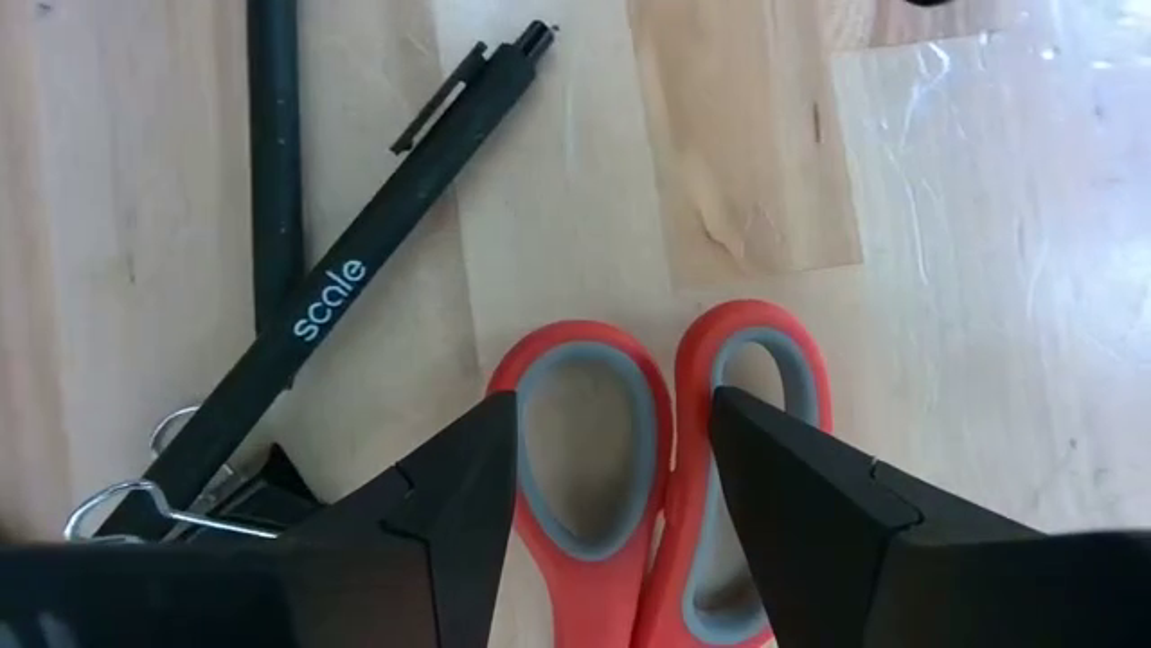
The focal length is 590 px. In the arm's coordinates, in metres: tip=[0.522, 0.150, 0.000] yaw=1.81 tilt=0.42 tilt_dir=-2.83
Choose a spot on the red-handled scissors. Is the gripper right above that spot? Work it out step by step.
Red-handled scissors: pixel (579, 348)
Going straight down, the gripper lands at: (629, 420)
Error right in the picture ≈ -0.009 m
Error up in the picture ≈ 0.014 m
Picture right, in the arm's axes = (cos(yaw), sin(yaw)) = (cos(1.81), sin(1.81)) = (-0.237, 0.972)
Picture up, in the arm's axes = (-sin(yaw), cos(yaw)) = (-0.972, -0.237)
Move = error right * picture right + error up * picture up = -0.009 * (-0.237, 0.972) + 0.014 * (-0.972, -0.237) = (-0.011, -0.012) m
Target = tip + move = (0.522, 0.150) + (-0.011, -0.012) = (0.511, 0.138) m
Length of the move = sqrt((-0.011)^2 + (-0.012)^2) = 0.016 m
Lined up (within 0.02 m)? 0.016 < 0.02, so yes
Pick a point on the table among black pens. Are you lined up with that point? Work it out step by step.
Table among black pens: pixel (344, 297)
Going straight down, the gripper lands at: (629, 420)
Error right in the picture ≈ -0.050 m
Error up in the picture ≈ 0.022 m
Picture right, in the arm's axes = (cos(yaw), sin(yaw)) = (cos(1.81), sin(1.81)) = (-0.237, 0.972)
Picture up, in the arm's axes = (-sin(yaw), cos(yaw)) = (-0.972, -0.237)
Move = error right * picture right + error up * picture up = -0.050 * (-0.237, 0.972) + 0.022 * (-0.972, -0.237) = (-0.010, -0.054) m
Target = tip + move = (0.522, 0.150) + (-0.010, -0.054) = (0.512, 0.096) m
Length of the move = sqrt((-0.010)^2 + (-0.054)^2) = 0.055 m
Lined up (within 0.02 m)? 0.055 >= 0.02, so no
